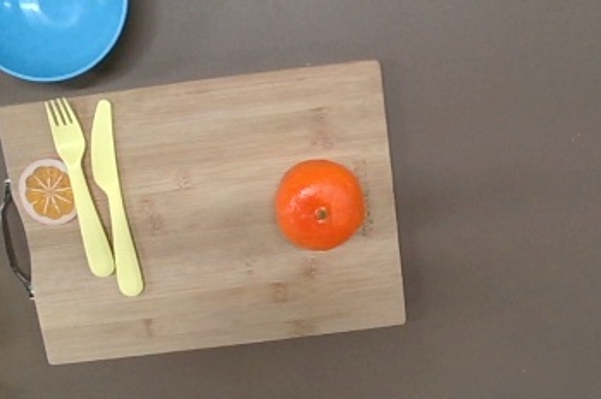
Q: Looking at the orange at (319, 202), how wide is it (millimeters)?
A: Somewhere near 70 mm.
